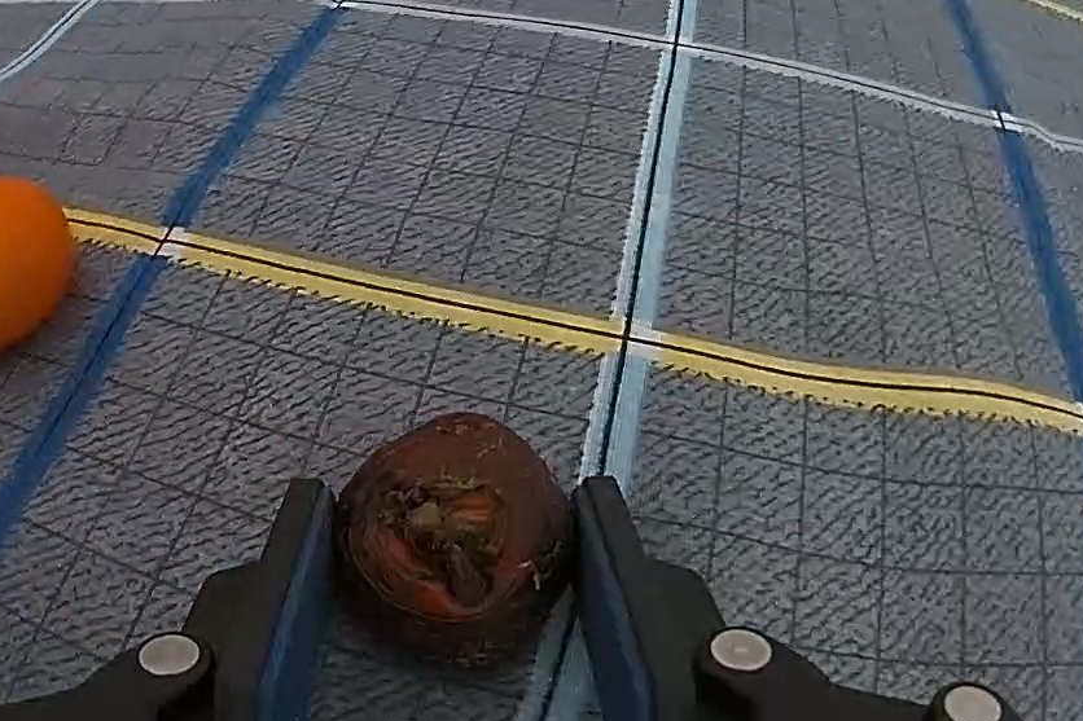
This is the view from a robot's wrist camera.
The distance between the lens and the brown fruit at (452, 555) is 10.4 centimeters.
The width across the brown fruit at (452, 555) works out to 3.4 centimeters.
